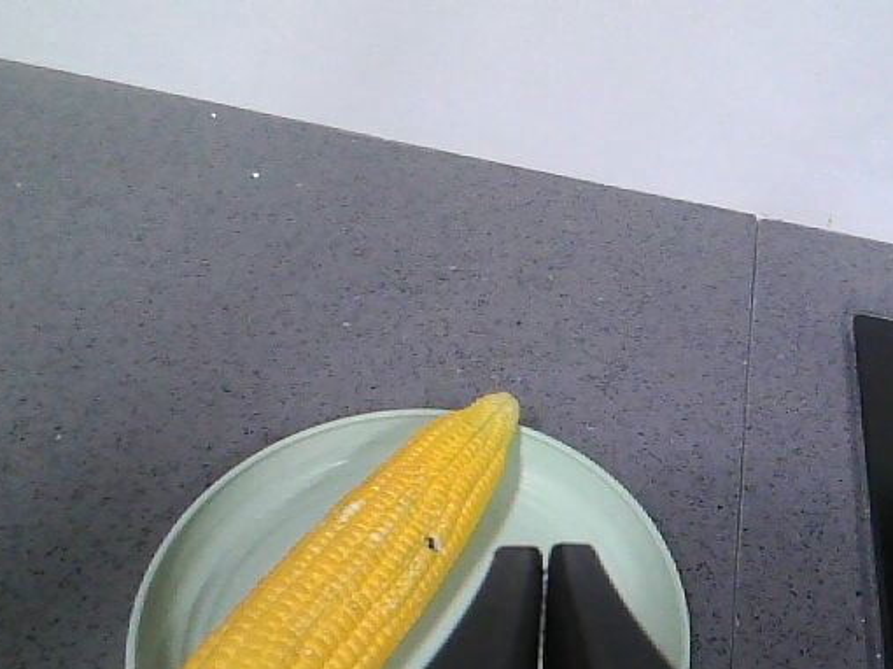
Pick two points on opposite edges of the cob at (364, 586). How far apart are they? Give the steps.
True span ~ 4.8 cm
Opposite edges: (308, 533), (408, 628)
Apparent span = sqrt((408 - 308)**2 + (628 - 533)**2) = 138 px
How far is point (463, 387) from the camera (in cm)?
44.1
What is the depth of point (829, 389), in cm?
47.4
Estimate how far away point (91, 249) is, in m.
0.489
